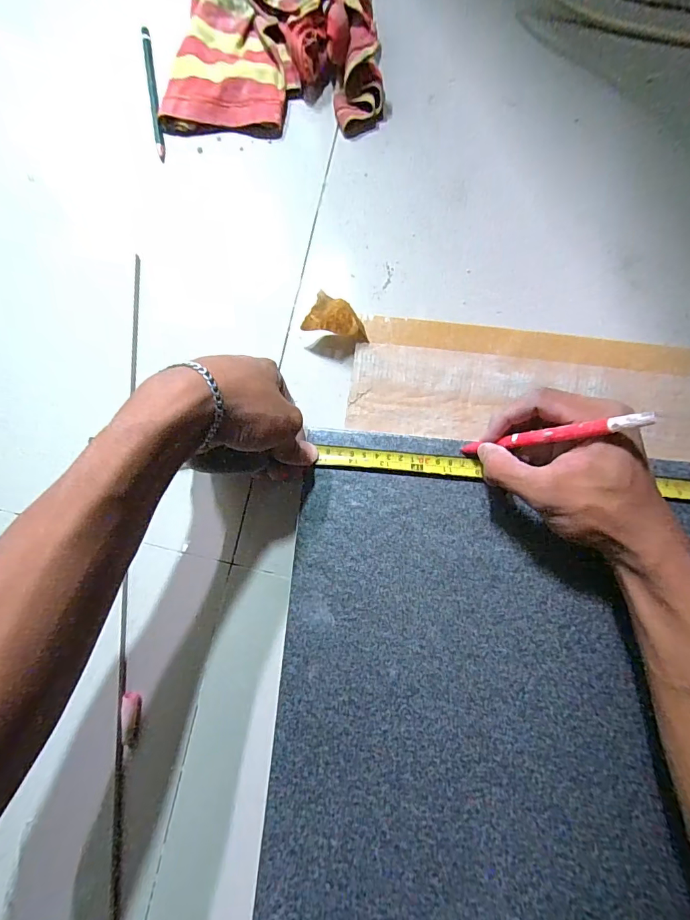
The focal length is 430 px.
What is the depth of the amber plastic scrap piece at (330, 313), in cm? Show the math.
Opposite edges: (300, 325), (367, 338)
Real size parallel to the image plane ≈ 5.7 cm
Size in the image = sqrt((367 - 300)^2 + (338 - 325)^2) = 68 px
Depth = focal length * real size / size in the image = 430 * 5.7 / 68 = 36.0 cm
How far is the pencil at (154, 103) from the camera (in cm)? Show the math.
Opposite edges: (144, 26), (162, 162)
Real size parallel to the image plane ≈ 13.1 cm
Size in the image = sqrt((162 - 144)^2 + (162 - 26)^2) = 137 px
Depth = focal length * real size / size in the image = 430 * 13.1 / 137 = 41.1 cm
